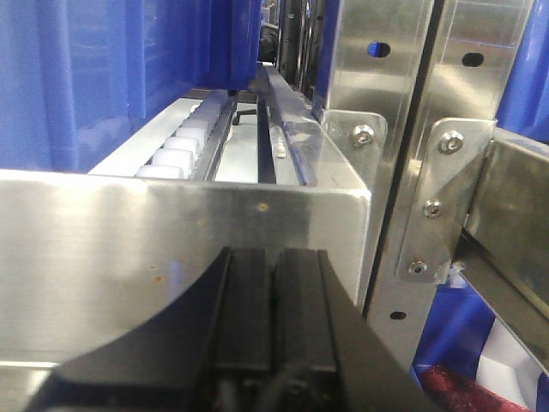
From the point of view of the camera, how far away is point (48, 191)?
0.12 metres

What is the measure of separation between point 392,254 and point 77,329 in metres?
0.23

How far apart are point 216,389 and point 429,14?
22.2 cm

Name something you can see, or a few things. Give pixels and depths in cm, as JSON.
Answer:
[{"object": "steel lip", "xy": [104, 248], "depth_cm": 12.3}]

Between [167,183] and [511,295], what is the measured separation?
0.24m

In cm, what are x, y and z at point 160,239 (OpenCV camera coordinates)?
(-2.8, 1.4, 11.3)

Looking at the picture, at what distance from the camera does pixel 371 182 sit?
27.9 centimetres

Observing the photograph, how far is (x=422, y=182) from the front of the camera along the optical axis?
0.28 m

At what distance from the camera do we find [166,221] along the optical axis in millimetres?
111

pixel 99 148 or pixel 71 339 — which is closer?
pixel 71 339

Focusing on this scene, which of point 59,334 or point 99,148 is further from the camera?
point 99,148

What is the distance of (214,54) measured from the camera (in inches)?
22.14

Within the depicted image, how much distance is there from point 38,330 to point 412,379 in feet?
0.40

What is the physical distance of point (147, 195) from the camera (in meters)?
0.11

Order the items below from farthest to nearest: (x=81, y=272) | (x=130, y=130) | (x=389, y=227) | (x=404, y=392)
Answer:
(x=389, y=227) → (x=130, y=130) → (x=81, y=272) → (x=404, y=392)

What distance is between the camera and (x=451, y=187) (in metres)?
0.28

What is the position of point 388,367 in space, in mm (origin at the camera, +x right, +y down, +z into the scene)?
(19, 29, 67)

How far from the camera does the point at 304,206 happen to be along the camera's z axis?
103 mm
